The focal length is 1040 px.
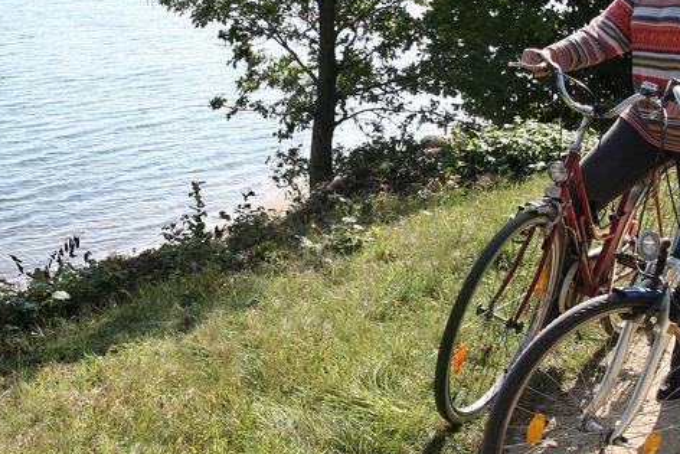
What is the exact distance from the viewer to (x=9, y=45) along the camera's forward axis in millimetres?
35032

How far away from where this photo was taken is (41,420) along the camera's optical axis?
521 cm

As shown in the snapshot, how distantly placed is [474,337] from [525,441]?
3.41 ft

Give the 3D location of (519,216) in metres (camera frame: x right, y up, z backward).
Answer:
(0.73, 0.04, -4.36)

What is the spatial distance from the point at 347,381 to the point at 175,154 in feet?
53.7

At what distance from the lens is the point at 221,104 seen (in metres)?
15.2

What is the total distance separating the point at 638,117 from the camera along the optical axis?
4.42 m

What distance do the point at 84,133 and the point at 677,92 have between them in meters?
19.5

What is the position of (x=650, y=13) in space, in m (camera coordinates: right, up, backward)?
(1.29, 0.90, -4.45)

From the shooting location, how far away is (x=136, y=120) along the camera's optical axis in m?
23.8

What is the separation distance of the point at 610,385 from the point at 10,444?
2.77 metres

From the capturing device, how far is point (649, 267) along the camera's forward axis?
12.2 feet

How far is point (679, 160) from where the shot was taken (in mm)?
4536

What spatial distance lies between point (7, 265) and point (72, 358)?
312 inches

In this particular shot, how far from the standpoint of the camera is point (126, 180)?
1877 cm

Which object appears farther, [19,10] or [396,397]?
[19,10]

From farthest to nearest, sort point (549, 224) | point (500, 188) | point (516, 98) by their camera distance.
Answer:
point (516, 98) > point (500, 188) > point (549, 224)

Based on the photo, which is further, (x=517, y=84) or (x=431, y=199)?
(x=517, y=84)

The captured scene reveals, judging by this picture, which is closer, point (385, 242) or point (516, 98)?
point (385, 242)

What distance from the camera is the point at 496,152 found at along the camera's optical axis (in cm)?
1189

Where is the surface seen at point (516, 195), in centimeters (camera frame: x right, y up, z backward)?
(156, 29, -939)

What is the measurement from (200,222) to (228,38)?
10.7 feet

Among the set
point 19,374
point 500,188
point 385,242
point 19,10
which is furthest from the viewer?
point 19,10
